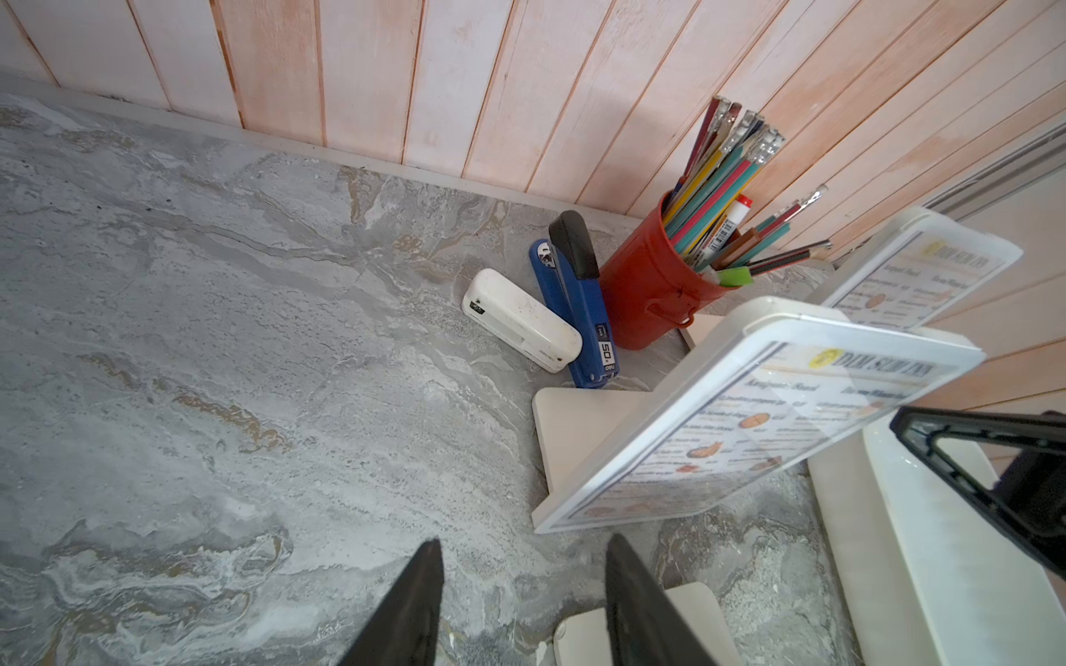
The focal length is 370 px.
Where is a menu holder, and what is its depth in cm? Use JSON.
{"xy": [790, 376], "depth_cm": 16.5}
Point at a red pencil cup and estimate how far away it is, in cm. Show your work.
Pixel: (657, 292)
Edge pixels: (621, 245), (686, 327)
Apparent span = √((686 - 621)² + (327 - 245)²) = 105 px
Actual span ≈ 8.7 cm
Depth = focal length · actual span / apparent span = 370 · 8.7 / 105 = 30.7 cm
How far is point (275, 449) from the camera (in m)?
0.235
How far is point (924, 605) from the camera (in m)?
0.299
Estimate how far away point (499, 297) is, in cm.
29.8
